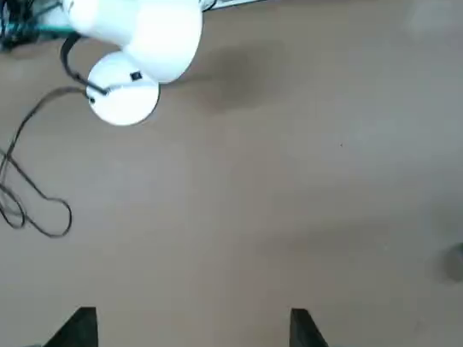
Q: Before approaching the white lamp at [155, 30], how far must I move horizontally and vertically to be lined up? Use a full sentence.
A: To line the gripper up with the white lamp at [155, 30], it should move 5.6 centimeters to the left and 20.9 centimeters up.
Q: Ignoring left-right and up-down, how far ahead of the fingers along the tool axis is the white lamp at [155, 30]? Use a full sentence.
A: The approach depth from the fingertips to the white lamp at [155, 30] is about 21.6 centimeters.
